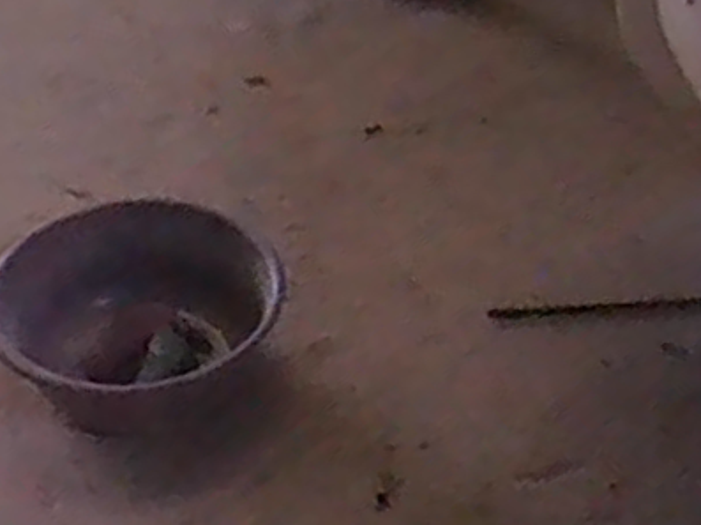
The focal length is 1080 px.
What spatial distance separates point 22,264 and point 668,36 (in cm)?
85.7

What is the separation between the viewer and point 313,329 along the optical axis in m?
1.47

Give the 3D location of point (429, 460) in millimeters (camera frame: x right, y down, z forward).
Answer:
(98, 243, 1302)

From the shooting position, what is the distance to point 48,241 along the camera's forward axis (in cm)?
145.1

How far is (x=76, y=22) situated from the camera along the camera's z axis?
2034 mm

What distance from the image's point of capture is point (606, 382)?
4.839 feet

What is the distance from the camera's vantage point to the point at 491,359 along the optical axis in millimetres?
1484

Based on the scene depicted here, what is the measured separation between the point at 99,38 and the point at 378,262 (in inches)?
31.79

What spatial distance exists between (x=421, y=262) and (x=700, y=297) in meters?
0.46

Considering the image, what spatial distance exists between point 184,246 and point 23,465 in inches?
14.90

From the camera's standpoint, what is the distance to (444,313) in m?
1.50

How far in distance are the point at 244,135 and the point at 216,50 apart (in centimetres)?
34.0

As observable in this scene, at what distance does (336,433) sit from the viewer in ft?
4.21

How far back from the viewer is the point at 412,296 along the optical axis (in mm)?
1502

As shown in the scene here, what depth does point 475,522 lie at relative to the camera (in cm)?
123.9

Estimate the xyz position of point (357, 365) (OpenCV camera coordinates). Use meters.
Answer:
(0.011, 0.140, 1.455)

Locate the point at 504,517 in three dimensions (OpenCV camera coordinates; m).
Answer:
(0.181, 0.298, 1.236)
